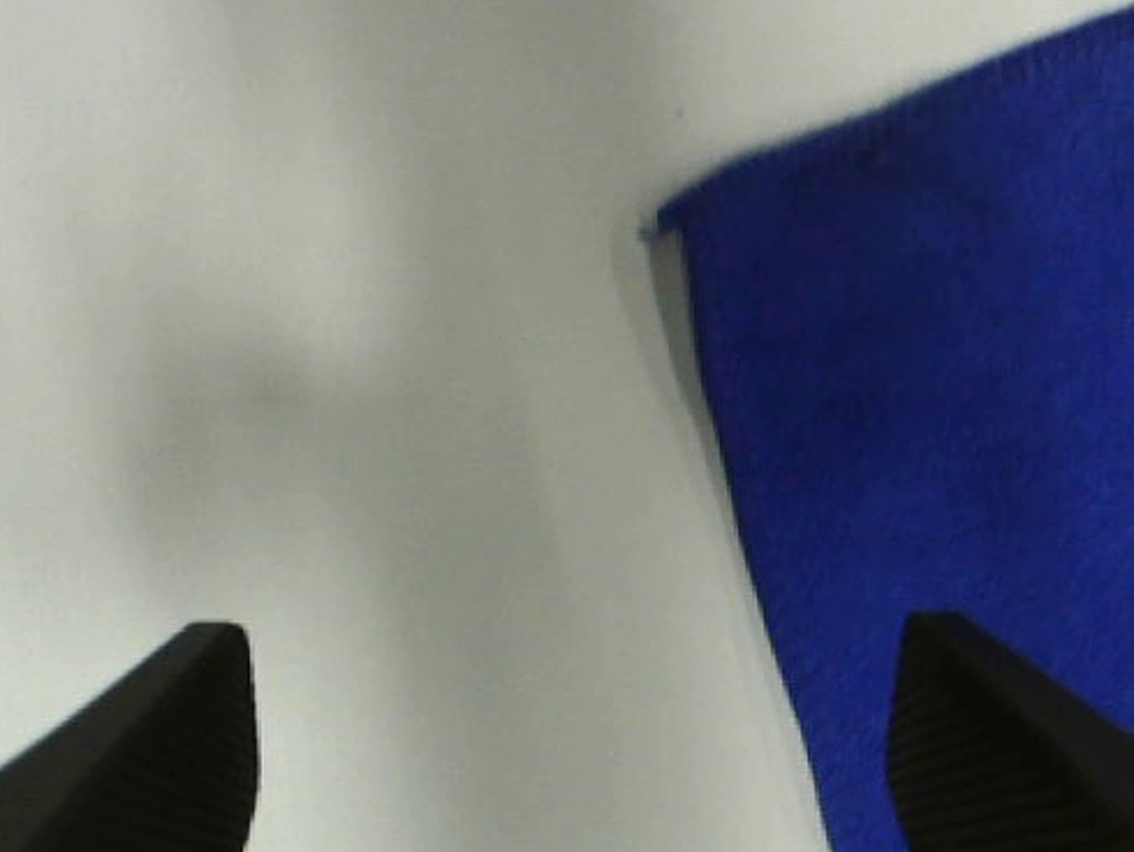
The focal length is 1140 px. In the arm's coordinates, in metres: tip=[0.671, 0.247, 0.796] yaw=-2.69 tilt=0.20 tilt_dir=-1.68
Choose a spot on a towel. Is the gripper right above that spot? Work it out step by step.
Towel: pixel (1040, 408)
Where the gripper would land: (520, 512)
Gap right in the picture ≈ 0.087 m
Gap up in the picture ≈ 0.018 m
Picture right, in the arm's axes = (cos(yaw), sin(yaw)) = (cos(-2.69), sin(-2.69)) = (-0.900, -0.436)
Picture up, in the arm's axes = (-sin(yaw), cos(yaw)) = (0.436, -0.900)
Move = gap right * picture right + gap up * picture up = 0.087 * (-0.900, -0.436) + 0.018 * (0.436, -0.900) = (-0.070, -0.054) m
Target = tip + move = (0.671, 0.247) + (-0.070, -0.054) = (0.601, 0.193) m
Length of the move = sqrt((-0.070)^2 + (-0.054)^2) = 0.088 m
Lined up (within 0.02 m)? 0.088 >= 0.02, so no
